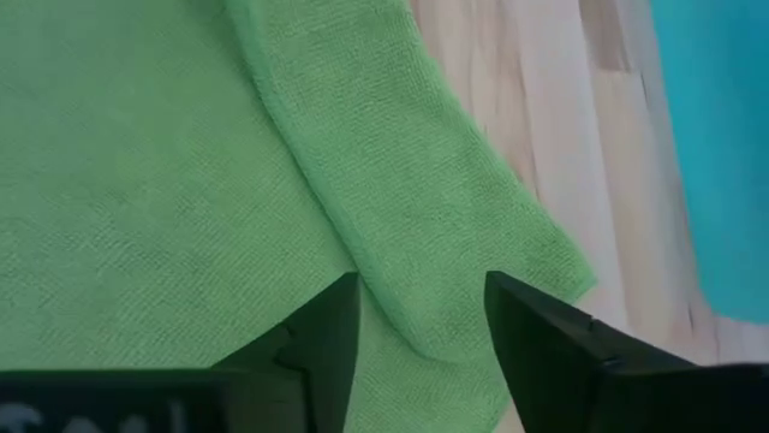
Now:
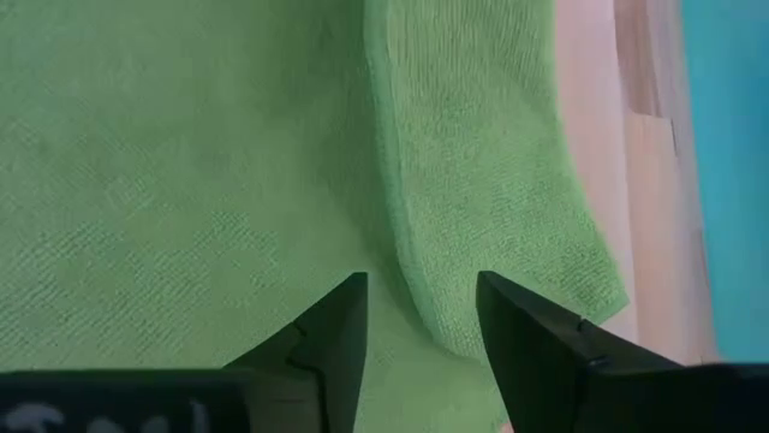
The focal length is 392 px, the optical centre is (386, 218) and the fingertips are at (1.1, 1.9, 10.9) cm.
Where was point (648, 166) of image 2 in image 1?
[620, 123]
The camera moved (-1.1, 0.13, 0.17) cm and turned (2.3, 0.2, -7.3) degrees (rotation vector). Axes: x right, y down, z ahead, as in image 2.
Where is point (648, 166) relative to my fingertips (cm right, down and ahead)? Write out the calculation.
Match in image 1: (620, 123)
Lens distortion: small
Corrected for the turn = (620, 123) rotated by (-2.3, -0.2, 7.3) degrees = (626, 170)
Shift in x = 626 - 648 = -22 px
Pixels from centre = 626 - 386 = 240 px
Depth = (focal length · move right - pixels from centre · move ahead) / shift = (392 · (-1.1) - 240 · 0.17) / (-22) = (-431.2 - 40.8) / (-22) = -472 / (-22) = 21.5 cm
Right of the camera ≈ 14.6 cm
Down from the camera ≈ -2.9 cm
Offset = (right, down, depth) - fingertips = (14.6, -2.9, 21.5) - (1.1, 1.9, 10.9) = (13.5, -4.8, 10.6) cm
If I closed now, would that point be between the fingertips? no
